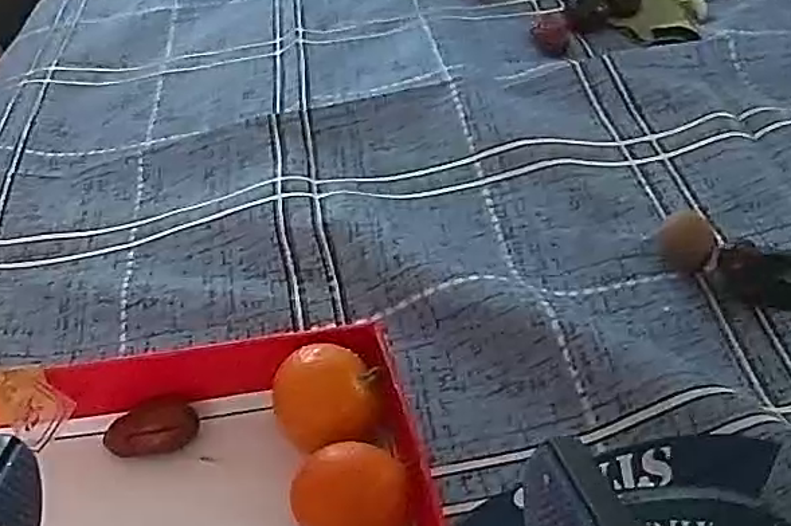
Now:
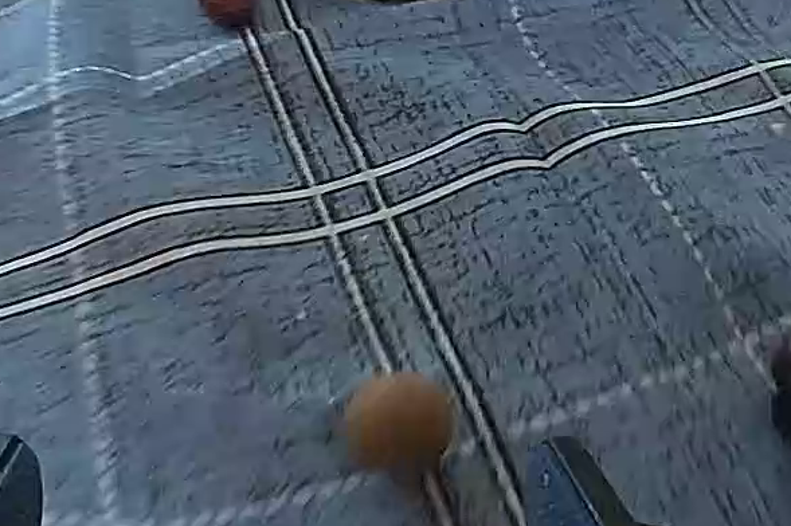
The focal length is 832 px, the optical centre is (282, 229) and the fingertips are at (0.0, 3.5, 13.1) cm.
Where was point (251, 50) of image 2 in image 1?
[573, 66]
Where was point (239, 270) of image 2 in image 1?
[583, 175]
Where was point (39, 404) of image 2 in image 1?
[465, 236]
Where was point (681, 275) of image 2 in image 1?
out of view
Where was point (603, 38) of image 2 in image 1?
[789, 74]
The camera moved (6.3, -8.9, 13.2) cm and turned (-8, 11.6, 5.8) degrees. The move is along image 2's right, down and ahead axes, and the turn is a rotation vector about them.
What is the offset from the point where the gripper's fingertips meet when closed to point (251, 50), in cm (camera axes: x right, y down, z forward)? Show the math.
In image 1: (573, 66)
Lens distortion: too large to triangulate
Depth by eye: about 26.9 cm
Right of the camera = (x - centre x) * depth / focal length = (251 - 282) * 26.9 / 832 = -1.0 cm
Down from the camera = (y - centre y) * depth / focal length = (50 - 229) * 26.9 / 832 = -5.8 cm
Offset = (right, down, depth) - fingertips = (-1.0, -5.8, 26.9) - (0.0, 3.5, 13.1) = (-1.0, -9.3, 13.8) cm
Between the fingers? no
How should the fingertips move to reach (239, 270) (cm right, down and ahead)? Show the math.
In image 1: (583, 175)
Lens distortion: small
Corrected for the turn = (583, 175) rotated by (8, -11.6, -5.8) degrees = (395, 41)
Disparity in y = 41 - 270 = -229 px
Pixels from centre = 41 - 229 = -188 px
Depth = (focal length * move down - pixels from centre * move ahead) / disparity = (832 * (-8.9) - (-188) * 13.2) / (-229) = (-7404.8 - (-2481.6)) / (-229) = -4923.2 / (-229) = 21.5 cm
Right of the camera = (x - centre x) * depth / focal length = (239 - 282) * 21.5 / 832 = -1.1 cm
Down from the camera = (y - centre y) * depth / focal length = (270 - 229) * 21.5 / 832 = 1.1 cm
Offset = (right, down, depth) - fingertips = (-1.1, 1.1, 21.5) - (0.0, 3.5, 13.1) = (-1.1, -2.4, 8.4) cm
Between the fingers? no
